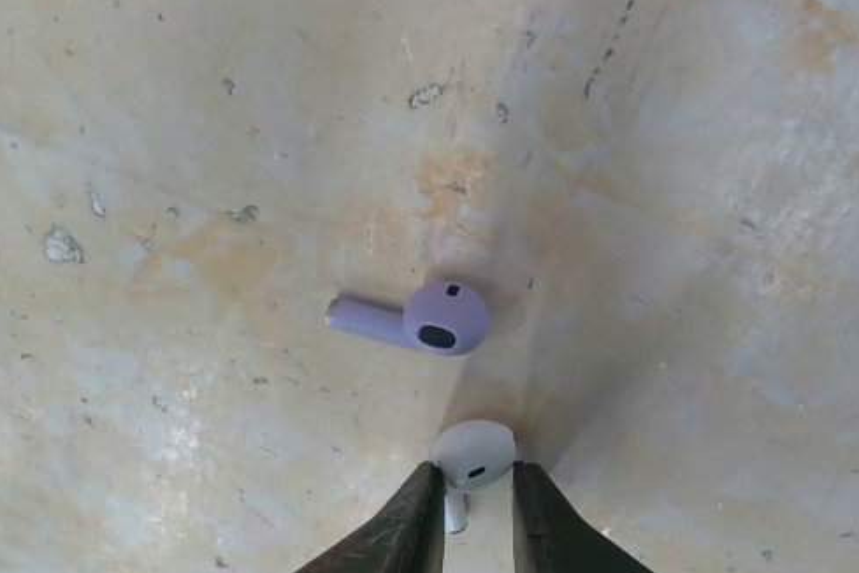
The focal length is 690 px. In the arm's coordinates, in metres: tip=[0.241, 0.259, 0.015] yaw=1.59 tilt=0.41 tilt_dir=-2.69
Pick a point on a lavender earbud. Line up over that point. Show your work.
Lavender earbud: at (447, 319)
Going straight down, the gripper lands at: (481, 475)
Error right in the picture ≈ -0.004 m
Error up in the picture ≈ 0.042 m
Picture right, in the arm's axes = (cos(yaw), sin(yaw)) = (cos(1.59), sin(1.59)) = (-0.019, 1.000)
Picture up, in the arm's axes = (-sin(yaw), cos(yaw)) = (-1.000, -0.019)
Move = error right * picture right + error up * picture up = -0.004 * (-0.019, 1.000) + 0.042 * (-1.000, -0.019) = (-0.042, -0.005) m
New position = tip + move = (0.241, 0.259) + (-0.042, -0.005) = (0.199, 0.254) m
Length of the move = sqrt((-0.042)^2 + (-0.005)^2) = 0.042 m
Lined up to begin with (within 0.02 m)? 0.042 >= 0.02, so no
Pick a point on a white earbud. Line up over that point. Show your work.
White earbud: at (473, 450)
Going straight down, the gripper lands at: (481, 475)
Error right in the picture ≈ -0.002 m
Error up in the picture ≈ 0.007 m
Picture right, in the arm's axes = (cos(yaw), sin(yaw)) = (cos(1.59), sin(1.59)) = (-0.019, 1.000)
Picture up, in the arm's axes = (-sin(yaw), cos(yaw)) = (-1.000, -0.019)
Move = error right * picture right + error up * picture up = -0.002 * (-0.019, 1.000) + 0.007 * (-1.000, -0.019) = (-0.007, -0.002) m
New position = tip + move = (0.241, 0.259) + (-0.007, -0.002) = (0.234, 0.257) m
Length of the move = sqrt((-0.007)^2 + (-0.002)^2) = 0.007 m
Lined up to begin with (within 0.02 m)? 0.007 < 0.02, so yes
